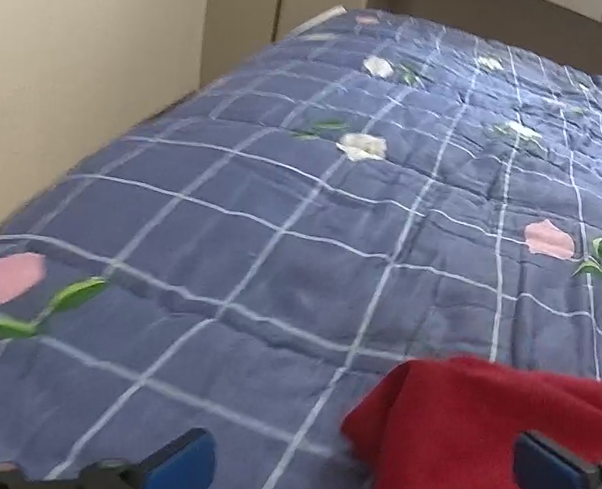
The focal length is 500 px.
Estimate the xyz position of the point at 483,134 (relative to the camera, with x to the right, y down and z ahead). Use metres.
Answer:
(0.188, -0.120, 0.497)

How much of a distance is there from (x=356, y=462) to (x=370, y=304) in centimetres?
9.6

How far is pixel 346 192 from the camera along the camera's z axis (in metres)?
0.357

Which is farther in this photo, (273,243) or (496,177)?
(496,177)

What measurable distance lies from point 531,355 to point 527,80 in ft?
2.169

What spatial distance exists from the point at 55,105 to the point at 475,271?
121.3cm

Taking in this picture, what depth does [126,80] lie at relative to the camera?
4.637ft

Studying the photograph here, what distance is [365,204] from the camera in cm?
34.8

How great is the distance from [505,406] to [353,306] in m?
0.103

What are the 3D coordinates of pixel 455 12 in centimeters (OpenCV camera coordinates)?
(52.5, -86.3, 162.9)

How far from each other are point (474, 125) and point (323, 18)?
52.4cm

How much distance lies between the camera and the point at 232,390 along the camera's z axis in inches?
8.27

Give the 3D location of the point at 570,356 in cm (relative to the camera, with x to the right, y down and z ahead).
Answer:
(15.3, 6.1, 25.1)

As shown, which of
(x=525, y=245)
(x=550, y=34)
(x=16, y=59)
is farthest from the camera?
(x=550, y=34)

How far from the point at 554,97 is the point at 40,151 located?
1.168m

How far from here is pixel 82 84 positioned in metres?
1.236

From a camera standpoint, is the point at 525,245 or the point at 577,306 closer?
the point at 577,306

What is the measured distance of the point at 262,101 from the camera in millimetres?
481

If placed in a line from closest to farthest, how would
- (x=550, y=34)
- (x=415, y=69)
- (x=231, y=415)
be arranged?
(x=231, y=415)
(x=415, y=69)
(x=550, y=34)

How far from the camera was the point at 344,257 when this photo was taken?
29.6cm

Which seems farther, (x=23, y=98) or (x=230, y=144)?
(x=23, y=98)

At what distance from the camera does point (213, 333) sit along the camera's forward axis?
0.236m

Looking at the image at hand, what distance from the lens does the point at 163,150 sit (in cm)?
37.4
